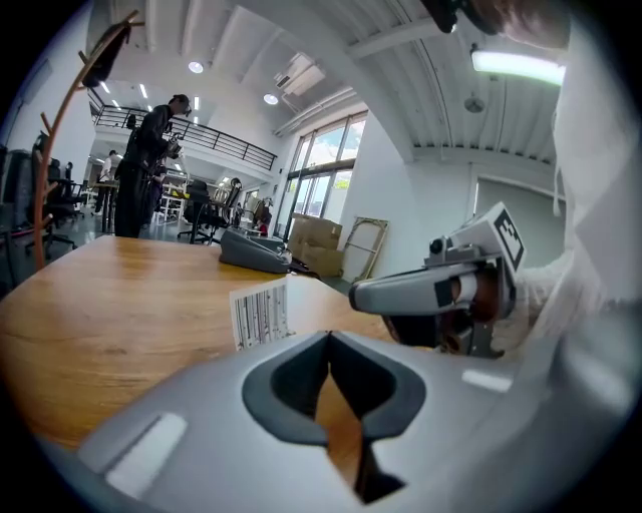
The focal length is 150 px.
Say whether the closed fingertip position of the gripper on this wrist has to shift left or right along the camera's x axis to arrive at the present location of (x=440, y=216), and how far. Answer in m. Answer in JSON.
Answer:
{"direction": "right", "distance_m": 1.737}

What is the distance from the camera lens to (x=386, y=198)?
251.7 cm

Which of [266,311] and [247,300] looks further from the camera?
[266,311]

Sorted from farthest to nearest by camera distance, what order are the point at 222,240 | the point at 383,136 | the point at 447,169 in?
the point at 383,136 > the point at 447,169 > the point at 222,240

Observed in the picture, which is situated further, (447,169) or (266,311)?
(447,169)

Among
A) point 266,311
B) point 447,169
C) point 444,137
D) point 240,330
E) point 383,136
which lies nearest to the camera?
point 240,330

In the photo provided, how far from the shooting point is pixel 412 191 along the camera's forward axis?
7.243 feet

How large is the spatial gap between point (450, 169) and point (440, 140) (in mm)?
482

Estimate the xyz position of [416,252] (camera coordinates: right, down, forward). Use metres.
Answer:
(1.418, -0.058, 2.130)

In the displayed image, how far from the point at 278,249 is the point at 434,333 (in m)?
0.830

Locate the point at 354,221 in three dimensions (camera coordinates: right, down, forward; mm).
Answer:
(592, -696, 2941)

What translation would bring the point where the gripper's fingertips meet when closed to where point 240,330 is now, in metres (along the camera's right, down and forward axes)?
(-0.106, 0.032, 0.042)

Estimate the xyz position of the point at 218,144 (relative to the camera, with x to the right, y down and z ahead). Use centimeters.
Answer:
(-389.1, -410.1, 409.0)

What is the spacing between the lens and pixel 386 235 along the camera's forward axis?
2475mm

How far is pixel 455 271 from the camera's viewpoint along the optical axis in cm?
9.7

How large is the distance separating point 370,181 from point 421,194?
1.039m

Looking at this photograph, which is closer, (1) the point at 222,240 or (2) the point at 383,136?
(1) the point at 222,240

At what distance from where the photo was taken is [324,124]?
13.694ft

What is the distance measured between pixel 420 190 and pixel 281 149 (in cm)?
579.5

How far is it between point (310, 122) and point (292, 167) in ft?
5.792

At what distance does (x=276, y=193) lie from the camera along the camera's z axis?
5.241 metres

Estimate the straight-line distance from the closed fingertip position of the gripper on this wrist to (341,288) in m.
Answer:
2.228

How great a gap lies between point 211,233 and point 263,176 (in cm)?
447.0

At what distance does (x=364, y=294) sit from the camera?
109 millimetres

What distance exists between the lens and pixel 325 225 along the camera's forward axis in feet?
8.102

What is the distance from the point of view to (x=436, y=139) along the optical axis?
165.8 cm

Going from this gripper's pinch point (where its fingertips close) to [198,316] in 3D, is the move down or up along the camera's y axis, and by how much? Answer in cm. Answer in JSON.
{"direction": "down", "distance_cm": 6.7}
